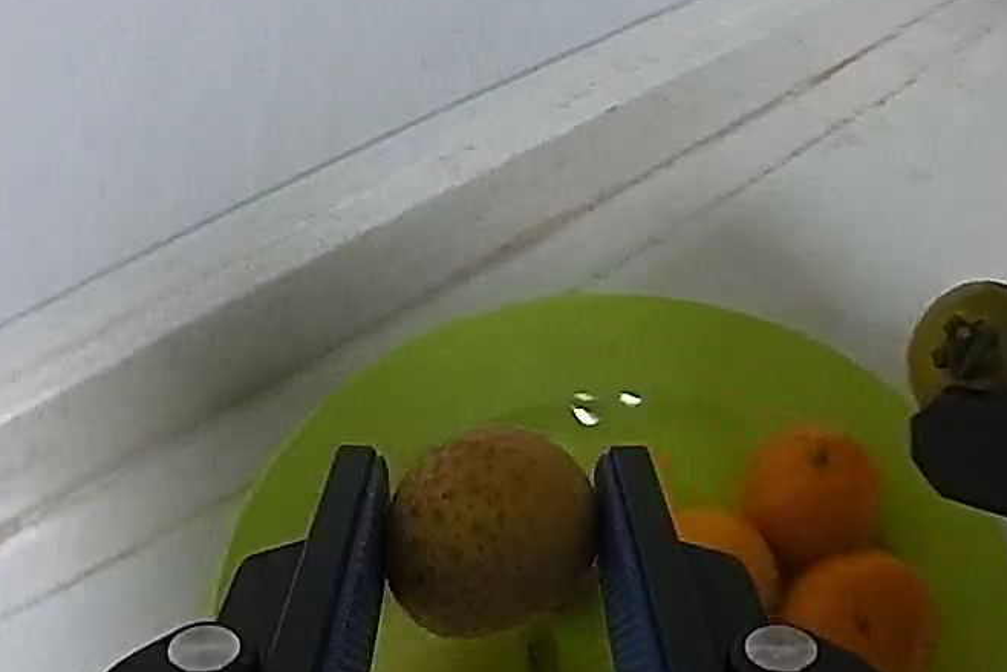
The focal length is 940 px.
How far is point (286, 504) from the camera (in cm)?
25.3
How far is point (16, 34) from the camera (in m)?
0.205
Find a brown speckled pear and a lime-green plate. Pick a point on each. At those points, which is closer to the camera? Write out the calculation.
Brown speckled pear: pixel (487, 530), depth ≈ 10.8 cm
Lime-green plate: pixel (978, 587), depth ≈ 22.8 cm
Depths: 10.8 < 22.8
Answer: brown speckled pear
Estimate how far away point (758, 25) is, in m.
0.387
